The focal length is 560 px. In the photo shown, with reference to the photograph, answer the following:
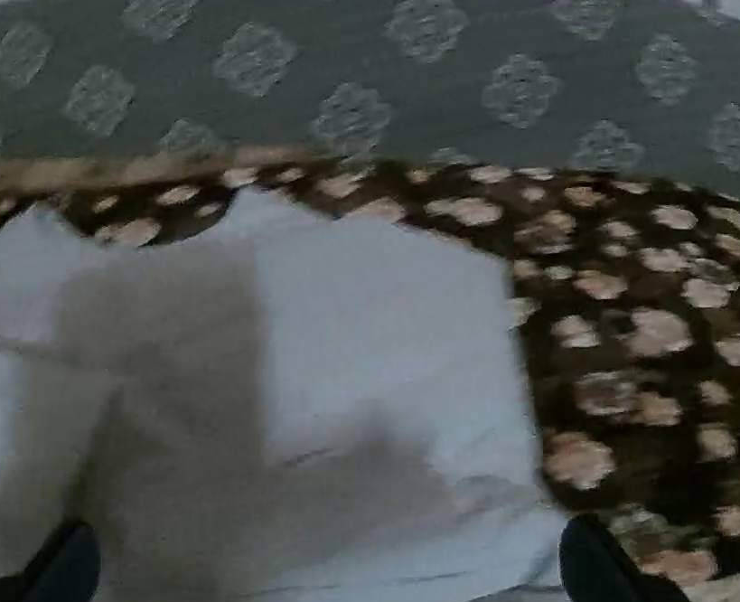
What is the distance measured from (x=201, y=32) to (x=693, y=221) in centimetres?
54.4

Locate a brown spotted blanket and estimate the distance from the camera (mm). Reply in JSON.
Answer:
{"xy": [734, 341], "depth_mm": 369}

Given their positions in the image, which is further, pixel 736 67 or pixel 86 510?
pixel 736 67

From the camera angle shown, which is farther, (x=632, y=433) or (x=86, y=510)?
(x=632, y=433)

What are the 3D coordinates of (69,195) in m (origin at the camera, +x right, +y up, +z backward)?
(-0.304, 0.115, -0.505)

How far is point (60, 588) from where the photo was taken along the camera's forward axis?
0.265 feet

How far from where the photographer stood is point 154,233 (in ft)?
1.496

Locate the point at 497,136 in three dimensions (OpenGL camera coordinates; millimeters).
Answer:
(137, 177, -567)

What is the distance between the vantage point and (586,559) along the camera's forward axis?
94mm

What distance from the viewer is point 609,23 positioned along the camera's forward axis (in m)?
0.519

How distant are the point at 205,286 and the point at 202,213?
18.2 centimetres

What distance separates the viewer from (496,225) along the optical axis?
476 mm

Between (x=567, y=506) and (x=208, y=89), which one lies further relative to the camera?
(x=208, y=89)

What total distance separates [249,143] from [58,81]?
0.244 metres

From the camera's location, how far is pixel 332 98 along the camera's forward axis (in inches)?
21.92

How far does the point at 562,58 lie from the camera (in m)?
0.535

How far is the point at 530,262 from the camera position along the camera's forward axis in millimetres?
438

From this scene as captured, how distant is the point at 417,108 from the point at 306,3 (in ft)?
0.531

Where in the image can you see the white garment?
(237, 395)
